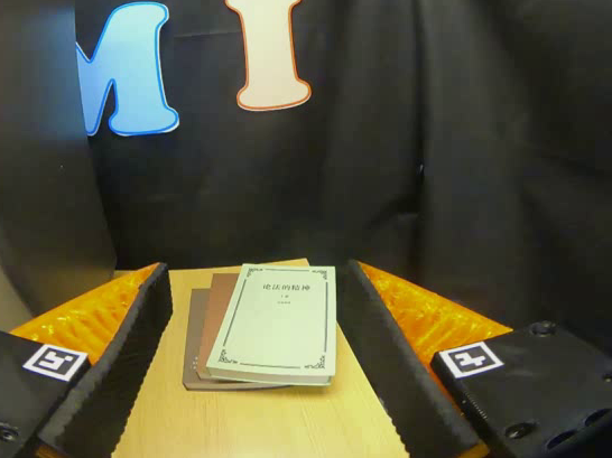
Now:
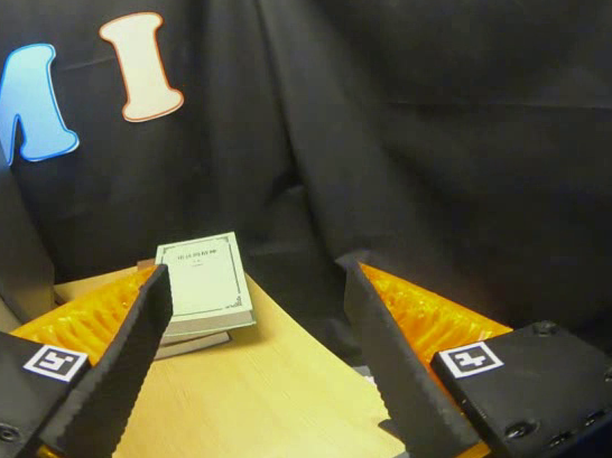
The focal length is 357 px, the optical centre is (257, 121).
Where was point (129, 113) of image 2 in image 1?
[244, 99]
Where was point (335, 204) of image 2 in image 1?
[445, 245]
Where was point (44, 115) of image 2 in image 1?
[143, 85]
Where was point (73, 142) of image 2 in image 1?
[171, 122]
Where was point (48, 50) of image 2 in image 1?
[161, 11]
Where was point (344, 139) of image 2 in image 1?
[481, 177]
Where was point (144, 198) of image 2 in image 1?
[238, 196]
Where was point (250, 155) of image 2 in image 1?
[369, 169]
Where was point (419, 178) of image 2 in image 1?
[545, 242]
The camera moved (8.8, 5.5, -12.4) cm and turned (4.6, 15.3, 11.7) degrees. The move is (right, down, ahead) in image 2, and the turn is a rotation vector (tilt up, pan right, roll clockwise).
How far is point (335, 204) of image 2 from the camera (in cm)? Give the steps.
Same point in image 1: (445, 245)
Lens distortion: too large to triangulate
Estimated depth ~ 84.9 cm
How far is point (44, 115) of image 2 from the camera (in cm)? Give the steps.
Same point in image 1: (143, 85)
Lens distortion: too large to triangulate
Estimated depth ~ 74.2 cm
